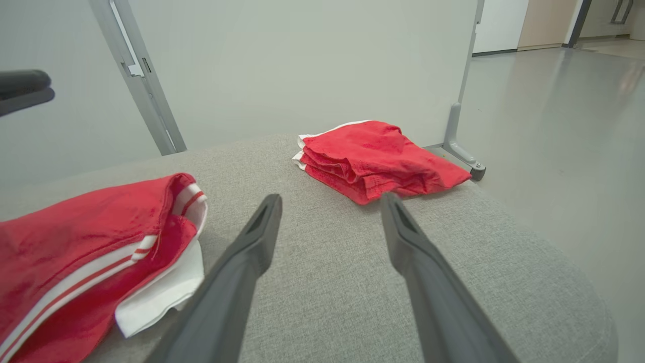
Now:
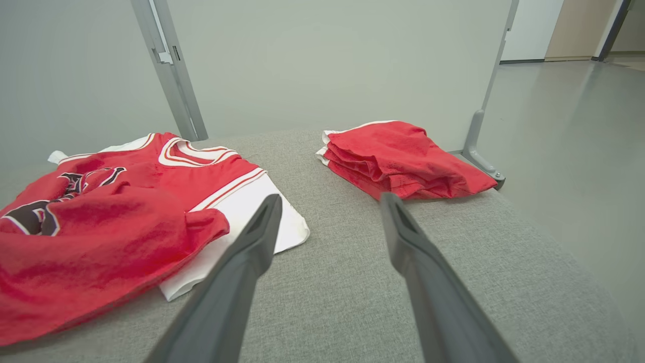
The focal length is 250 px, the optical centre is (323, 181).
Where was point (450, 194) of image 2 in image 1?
[426, 190]
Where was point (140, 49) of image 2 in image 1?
[109, 63]
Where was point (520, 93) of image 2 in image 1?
[496, 83]
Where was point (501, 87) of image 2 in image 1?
[477, 79]
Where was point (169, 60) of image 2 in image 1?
[140, 73]
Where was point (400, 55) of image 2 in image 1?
[374, 54]
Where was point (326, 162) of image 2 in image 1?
[303, 167]
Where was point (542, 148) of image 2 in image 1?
[520, 135]
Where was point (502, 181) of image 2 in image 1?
[482, 171]
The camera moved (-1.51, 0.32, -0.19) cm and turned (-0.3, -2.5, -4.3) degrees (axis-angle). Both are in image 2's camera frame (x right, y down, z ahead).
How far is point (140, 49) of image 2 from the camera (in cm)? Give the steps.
In image 1: (109, 63)
Lens distortion: too large to triangulate
Estimated depth: about 59.9 cm
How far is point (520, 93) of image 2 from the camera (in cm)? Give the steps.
In image 1: (496, 83)
Lens distortion: small
With the camera's turn undone = (496, 83) rotated by (0.3, 2.5, 4.3) degrees = (520, 92)
Disparity in y = 92 - 93 = -1 px, too small to triangulate
Estimated depth: about 224.5 cm
